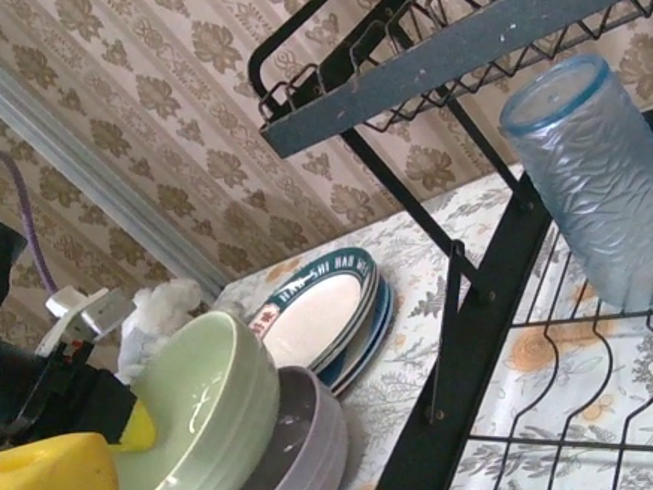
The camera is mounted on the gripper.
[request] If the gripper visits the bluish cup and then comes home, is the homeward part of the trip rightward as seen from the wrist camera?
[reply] No
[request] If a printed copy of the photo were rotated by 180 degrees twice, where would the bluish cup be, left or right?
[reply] Right
